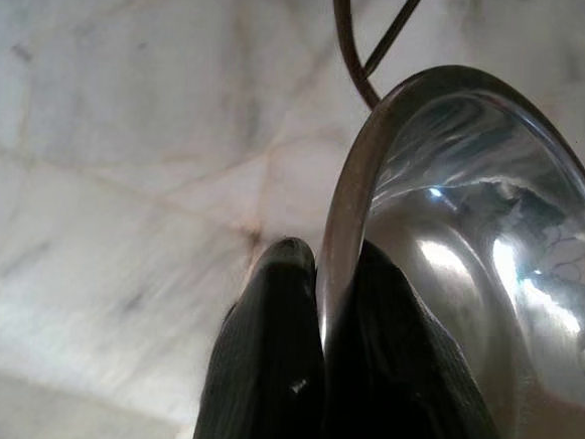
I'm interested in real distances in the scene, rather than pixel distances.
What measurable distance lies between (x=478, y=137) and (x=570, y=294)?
8.2cm

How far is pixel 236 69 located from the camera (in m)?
0.705

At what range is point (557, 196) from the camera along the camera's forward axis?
0.550 ft

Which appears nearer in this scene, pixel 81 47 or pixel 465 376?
pixel 465 376

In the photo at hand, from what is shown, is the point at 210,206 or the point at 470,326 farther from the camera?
the point at 210,206

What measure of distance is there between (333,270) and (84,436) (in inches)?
26.97

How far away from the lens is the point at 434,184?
0.158 meters

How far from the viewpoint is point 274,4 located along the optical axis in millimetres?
762

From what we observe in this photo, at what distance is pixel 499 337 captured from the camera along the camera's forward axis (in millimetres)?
173

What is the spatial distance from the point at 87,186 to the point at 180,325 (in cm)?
26.0

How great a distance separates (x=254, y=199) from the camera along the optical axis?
674mm

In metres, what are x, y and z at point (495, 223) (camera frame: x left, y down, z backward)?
(-0.086, 0.002, -0.174)

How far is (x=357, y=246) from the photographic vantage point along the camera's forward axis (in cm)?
7.7

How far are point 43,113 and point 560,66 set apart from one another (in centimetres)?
97.0

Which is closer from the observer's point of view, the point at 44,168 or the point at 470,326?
the point at 470,326

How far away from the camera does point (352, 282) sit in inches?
2.90

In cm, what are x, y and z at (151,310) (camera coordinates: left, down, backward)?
(21.7, 14.1, -62.8)

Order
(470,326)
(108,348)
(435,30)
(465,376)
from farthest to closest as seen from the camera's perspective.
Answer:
(435,30)
(108,348)
(470,326)
(465,376)

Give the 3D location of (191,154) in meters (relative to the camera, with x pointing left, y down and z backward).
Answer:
(0.163, -0.104, -0.664)

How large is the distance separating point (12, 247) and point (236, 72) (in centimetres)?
44.4

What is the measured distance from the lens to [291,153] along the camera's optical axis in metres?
0.695

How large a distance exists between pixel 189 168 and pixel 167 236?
11.3 centimetres

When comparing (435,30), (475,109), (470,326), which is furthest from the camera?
(435,30)
